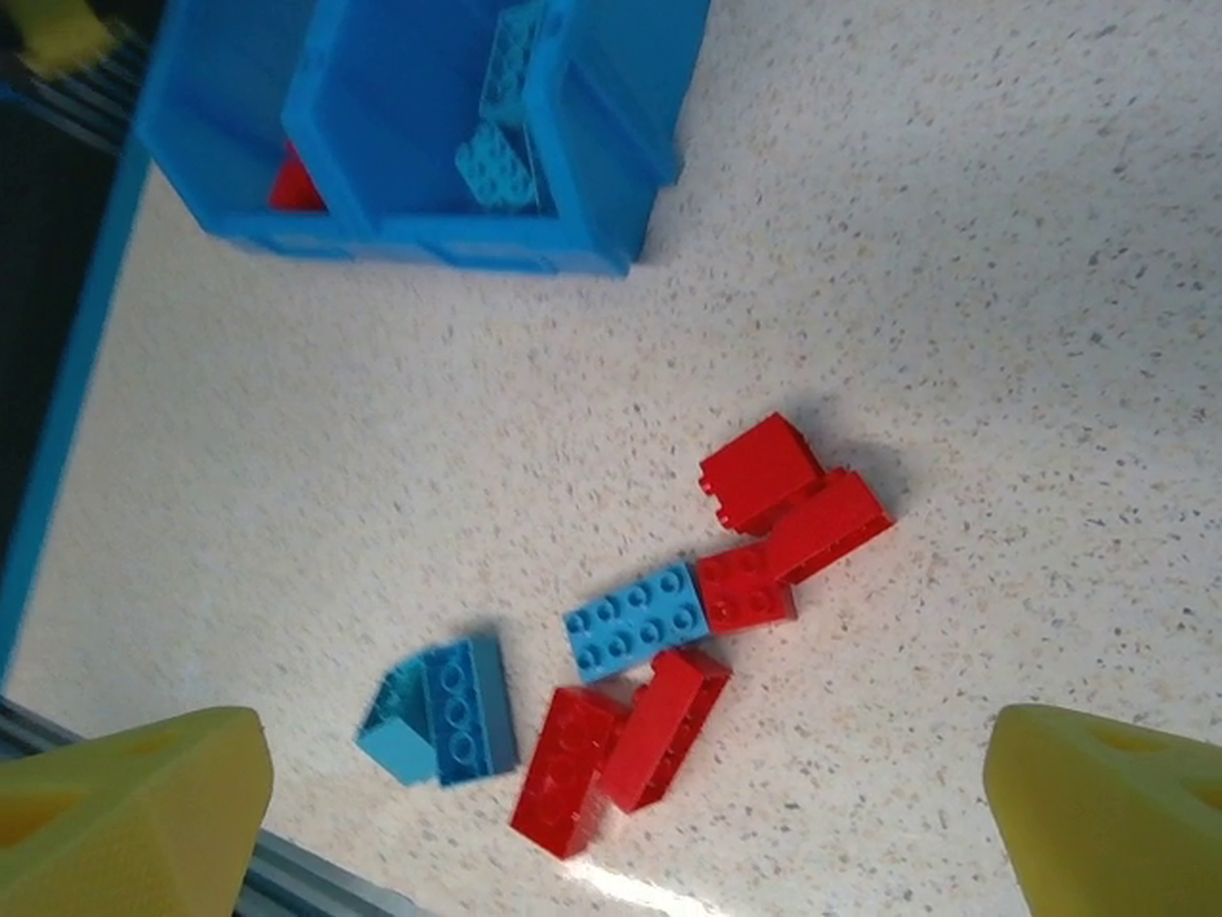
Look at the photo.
How long is the light blue lego at (396,736) in actual size? -> 5.3 centimeters.
Where along the depth axis is the light blue lego at (396,736), counting from the camera? -> 34.8 centimeters.
